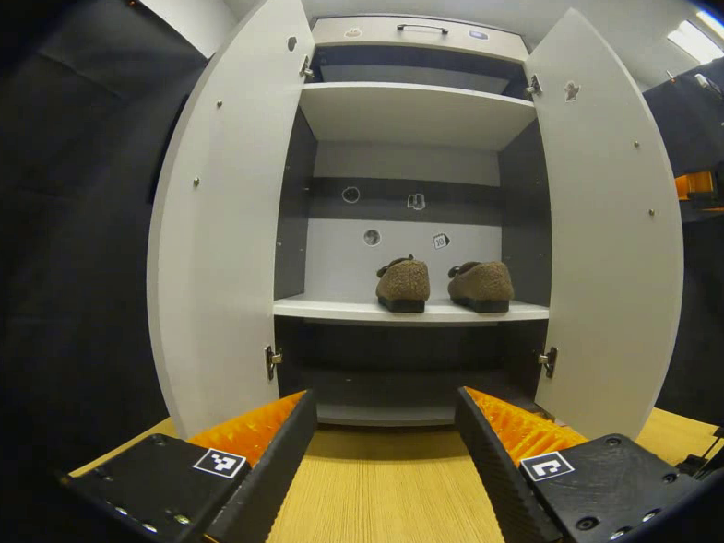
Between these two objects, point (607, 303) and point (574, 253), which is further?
point (574, 253)

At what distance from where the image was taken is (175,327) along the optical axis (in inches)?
8.28

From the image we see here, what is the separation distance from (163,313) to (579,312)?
0.482 metres

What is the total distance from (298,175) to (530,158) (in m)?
0.494

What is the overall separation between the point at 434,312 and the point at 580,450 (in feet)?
1.213

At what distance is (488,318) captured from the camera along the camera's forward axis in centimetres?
41.1

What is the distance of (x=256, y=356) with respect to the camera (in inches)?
15.33

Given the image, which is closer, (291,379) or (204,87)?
(204,87)

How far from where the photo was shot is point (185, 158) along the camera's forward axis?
203 millimetres

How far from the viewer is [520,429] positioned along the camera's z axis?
93mm

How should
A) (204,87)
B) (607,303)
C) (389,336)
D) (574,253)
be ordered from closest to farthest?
(204,87)
(607,303)
(574,253)
(389,336)

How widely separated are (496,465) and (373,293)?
67.3cm

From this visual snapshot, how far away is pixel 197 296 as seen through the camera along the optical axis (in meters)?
0.249

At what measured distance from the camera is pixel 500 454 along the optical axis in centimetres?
7.8

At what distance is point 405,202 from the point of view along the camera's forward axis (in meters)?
0.720

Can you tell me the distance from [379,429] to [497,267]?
44.9 cm

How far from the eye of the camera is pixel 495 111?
1.544 ft

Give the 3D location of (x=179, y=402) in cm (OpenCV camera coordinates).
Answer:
(-16.4, 12.9, 19.7)

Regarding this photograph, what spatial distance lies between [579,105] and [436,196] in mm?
459

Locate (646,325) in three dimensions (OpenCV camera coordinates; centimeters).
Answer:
(29.8, 7.1, 19.8)

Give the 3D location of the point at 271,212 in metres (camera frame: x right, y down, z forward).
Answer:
(-0.144, -0.103, 0.441)

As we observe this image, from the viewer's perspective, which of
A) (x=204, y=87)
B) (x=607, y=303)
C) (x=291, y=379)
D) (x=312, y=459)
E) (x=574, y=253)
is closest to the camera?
(x=204, y=87)

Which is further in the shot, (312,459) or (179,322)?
(312,459)
